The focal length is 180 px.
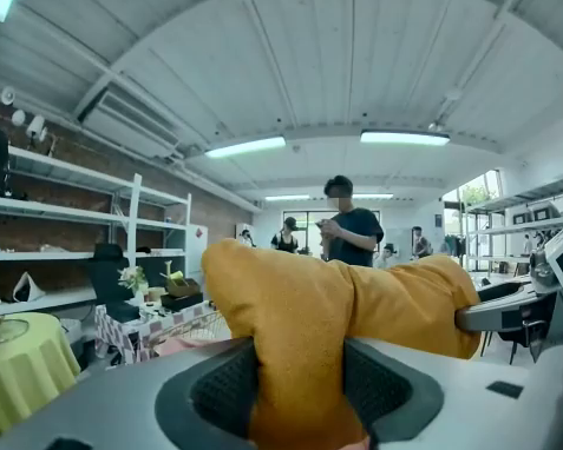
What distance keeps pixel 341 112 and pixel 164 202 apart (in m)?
2.842

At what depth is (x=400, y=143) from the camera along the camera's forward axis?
243.3 cm

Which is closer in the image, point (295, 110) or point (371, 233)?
point (371, 233)

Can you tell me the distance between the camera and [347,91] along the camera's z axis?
1.709m

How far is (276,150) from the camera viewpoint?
3112 millimetres

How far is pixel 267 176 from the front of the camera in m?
4.215

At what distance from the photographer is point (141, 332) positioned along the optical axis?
2.414ft

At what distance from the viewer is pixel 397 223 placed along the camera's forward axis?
14.707 ft

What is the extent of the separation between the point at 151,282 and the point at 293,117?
9.727 ft

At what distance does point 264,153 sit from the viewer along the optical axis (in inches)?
127.45

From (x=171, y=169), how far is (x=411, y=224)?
19.098 ft

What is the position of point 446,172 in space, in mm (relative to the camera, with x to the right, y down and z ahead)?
(3487, -1270, 2917)

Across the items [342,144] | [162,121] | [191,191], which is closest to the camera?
[162,121]

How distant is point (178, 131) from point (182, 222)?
54.73 inches

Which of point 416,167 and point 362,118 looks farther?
point 416,167

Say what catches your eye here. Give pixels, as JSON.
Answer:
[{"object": "fabric", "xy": [302, 353]}]

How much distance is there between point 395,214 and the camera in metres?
4.520

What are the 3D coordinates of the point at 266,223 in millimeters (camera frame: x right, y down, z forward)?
(-463, -59, 5397)
